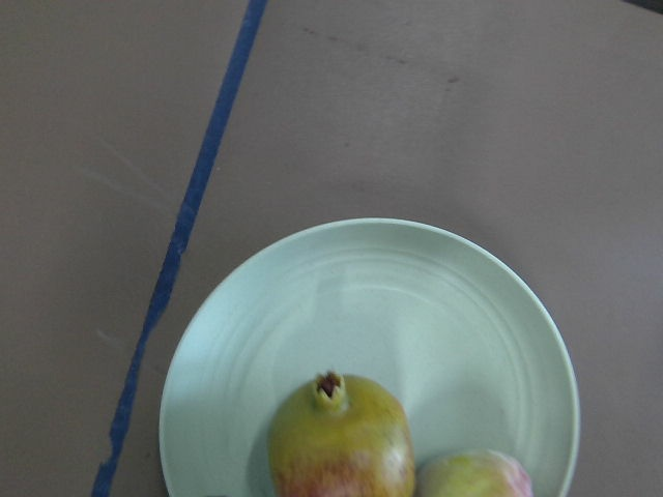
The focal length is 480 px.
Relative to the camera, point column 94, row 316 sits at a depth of 30.3 cm.
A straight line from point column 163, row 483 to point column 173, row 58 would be 27.1 cm long.
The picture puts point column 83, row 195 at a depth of 30.5 cm.
